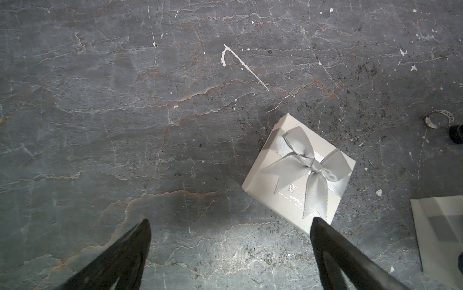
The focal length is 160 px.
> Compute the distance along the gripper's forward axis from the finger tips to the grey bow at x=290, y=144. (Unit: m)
0.058 m.
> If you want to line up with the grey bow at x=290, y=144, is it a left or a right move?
Right.
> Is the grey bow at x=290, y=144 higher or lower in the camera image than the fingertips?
Higher.
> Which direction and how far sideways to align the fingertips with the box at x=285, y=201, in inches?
Right: 1.7 in.
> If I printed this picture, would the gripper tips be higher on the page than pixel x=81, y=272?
Yes.
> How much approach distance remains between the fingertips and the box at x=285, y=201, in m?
0.033 m.
